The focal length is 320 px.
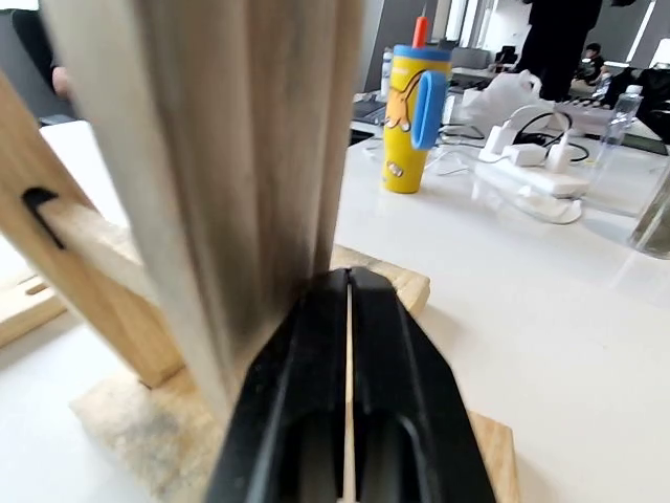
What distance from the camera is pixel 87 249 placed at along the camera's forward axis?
122 millimetres

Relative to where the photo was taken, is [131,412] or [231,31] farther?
[131,412]

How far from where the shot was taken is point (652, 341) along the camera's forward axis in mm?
288

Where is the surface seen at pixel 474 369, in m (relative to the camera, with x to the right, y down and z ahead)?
(0.105, 0.079, 0.247)

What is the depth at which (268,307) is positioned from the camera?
0.085 m

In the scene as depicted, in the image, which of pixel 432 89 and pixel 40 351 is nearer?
pixel 40 351

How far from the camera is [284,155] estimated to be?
0.076 metres

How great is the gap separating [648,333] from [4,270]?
0.605 metres

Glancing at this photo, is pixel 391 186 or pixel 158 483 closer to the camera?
pixel 158 483

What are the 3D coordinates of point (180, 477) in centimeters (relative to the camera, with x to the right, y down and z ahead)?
(-7.5, 9.9, 15.1)

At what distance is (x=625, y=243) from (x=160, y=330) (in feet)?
1.895

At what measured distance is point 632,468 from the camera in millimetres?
192

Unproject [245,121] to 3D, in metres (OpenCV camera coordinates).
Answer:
(-0.019, -0.030, 0.065)

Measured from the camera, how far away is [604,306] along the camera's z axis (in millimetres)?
325

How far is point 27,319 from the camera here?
0.234 metres

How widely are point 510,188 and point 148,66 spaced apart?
2.105 feet

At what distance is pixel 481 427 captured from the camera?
18.9cm

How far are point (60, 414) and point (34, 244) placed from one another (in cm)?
12.4

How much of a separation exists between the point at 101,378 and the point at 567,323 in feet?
1.262

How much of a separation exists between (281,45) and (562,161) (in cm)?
68.5

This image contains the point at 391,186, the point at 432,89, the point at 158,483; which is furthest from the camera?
the point at 391,186

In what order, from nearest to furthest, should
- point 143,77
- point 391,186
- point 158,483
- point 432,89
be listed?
point 143,77 → point 158,483 → point 432,89 → point 391,186

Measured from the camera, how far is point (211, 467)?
0.506ft
